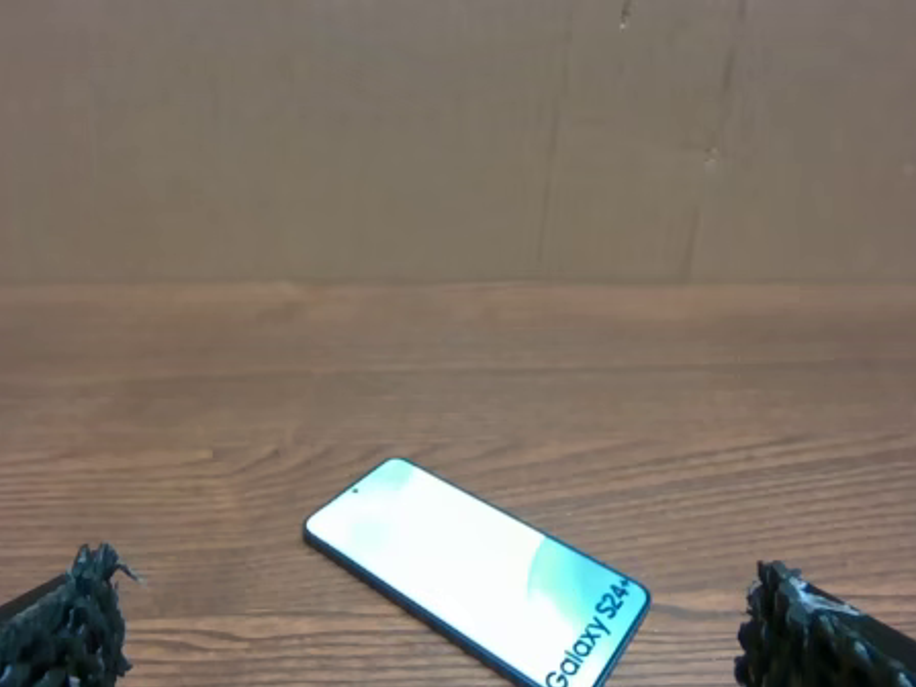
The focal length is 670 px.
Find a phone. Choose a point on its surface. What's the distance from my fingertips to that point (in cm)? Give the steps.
Where the fingertips would meet: at (436, 604), depth: about 9.5 cm
Phone: at (526, 602), depth: about 29.4 cm
Forward = object depth - fingertip depth = 29.4 - 9.5 = 19.9 cm
Right of the fingertips: about 3.8 cm
Down from the fingertips: about 7.0 cm
Total distance = sqrt(forward^2 + right^2 + down^2) = sqrt(19.9^2 + 3.8^2 + 7.0^2) = 21.4 cm
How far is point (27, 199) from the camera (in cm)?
56.3
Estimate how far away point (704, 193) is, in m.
0.611
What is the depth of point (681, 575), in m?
0.321
